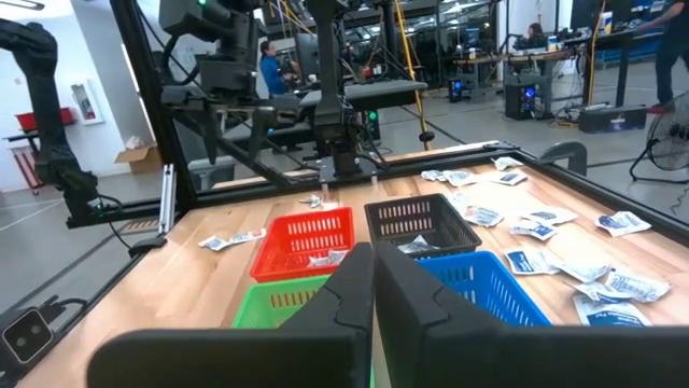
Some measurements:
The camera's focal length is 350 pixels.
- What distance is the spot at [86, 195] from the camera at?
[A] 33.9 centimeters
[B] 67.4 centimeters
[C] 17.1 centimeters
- B
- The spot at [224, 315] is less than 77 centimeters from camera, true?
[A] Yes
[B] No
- A
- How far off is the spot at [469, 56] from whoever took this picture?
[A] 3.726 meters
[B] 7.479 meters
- A
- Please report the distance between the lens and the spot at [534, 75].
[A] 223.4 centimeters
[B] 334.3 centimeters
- B
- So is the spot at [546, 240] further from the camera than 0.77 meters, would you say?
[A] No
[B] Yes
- A
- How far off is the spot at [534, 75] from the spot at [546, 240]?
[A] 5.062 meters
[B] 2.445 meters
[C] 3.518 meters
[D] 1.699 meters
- C
